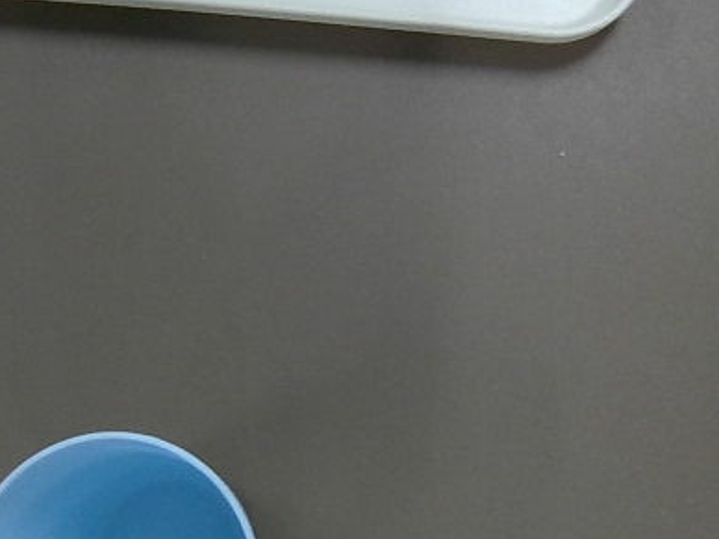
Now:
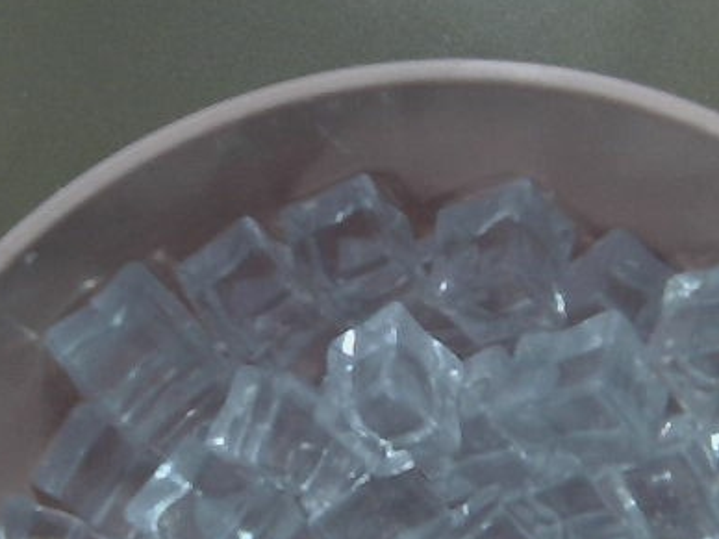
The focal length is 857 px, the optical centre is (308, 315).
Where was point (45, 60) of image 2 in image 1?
out of view
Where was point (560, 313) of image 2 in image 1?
out of view
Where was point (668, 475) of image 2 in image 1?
out of view
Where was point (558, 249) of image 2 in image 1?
out of view
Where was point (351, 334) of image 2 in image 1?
out of view
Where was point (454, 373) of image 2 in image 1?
out of view
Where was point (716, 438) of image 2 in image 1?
out of view
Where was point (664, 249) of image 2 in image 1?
out of view
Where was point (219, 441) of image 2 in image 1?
out of view
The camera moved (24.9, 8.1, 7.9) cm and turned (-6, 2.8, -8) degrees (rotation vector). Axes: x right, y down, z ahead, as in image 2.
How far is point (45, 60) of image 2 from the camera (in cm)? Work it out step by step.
Same point in image 1: out of view, so can't triangulate
Depth by eye ≈ 22.9 cm
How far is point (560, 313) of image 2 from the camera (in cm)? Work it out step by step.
Same point in image 1: out of view, so can't triangulate
Depth by eye ≈ 16.5 cm
